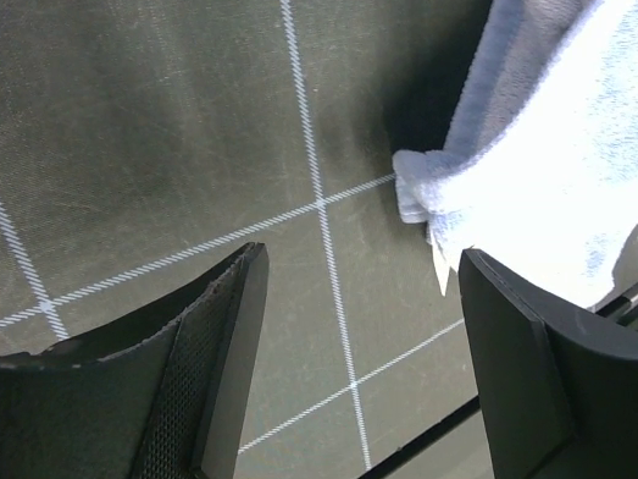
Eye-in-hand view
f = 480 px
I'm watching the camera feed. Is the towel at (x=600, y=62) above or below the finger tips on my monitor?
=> above
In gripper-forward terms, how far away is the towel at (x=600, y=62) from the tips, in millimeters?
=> ~82 millimeters
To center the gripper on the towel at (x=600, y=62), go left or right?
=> right
